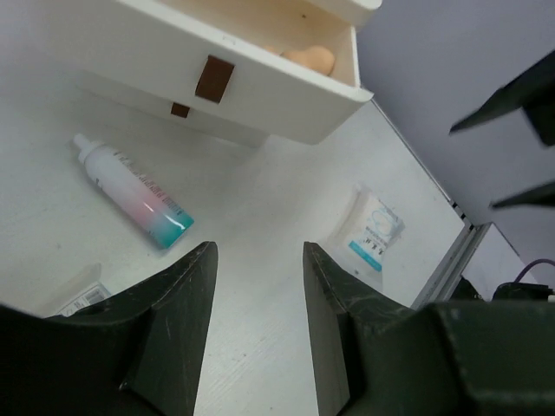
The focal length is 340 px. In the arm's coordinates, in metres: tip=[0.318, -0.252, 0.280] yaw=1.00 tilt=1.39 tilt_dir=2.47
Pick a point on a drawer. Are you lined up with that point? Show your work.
Drawer: at (149, 45)
Spot straight below the gripper: (152, 329)
Gap right in the picture ≈ -0.065 m
Gap up in the picture ≈ 0.163 m
Picture right, in the arm's axes = (cos(yaw), sin(yaw)) = (cos(1.00), sin(1.00)) = (0.540, 0.841)
Picture up, in the arm's axes = (-sin(yaw), cos(yaw)) = (-0.841, 0.540)
Move = gap right * picture right + gap up * picture up = -0.065 * (0.540, 0.841) + 0.163 * (-0.841, 0.540) = (-0.172, 0.033) m
New position = tip + move = (0.318, -0.252) + (-0.172, 0.033) = (0.146, -0.219) m
Length of the move = sqrt((-0.172)^2 + 0.033^2) = 0.175 m
Lined up (within 0.02 m)? 0.175 >= 0.02, so no
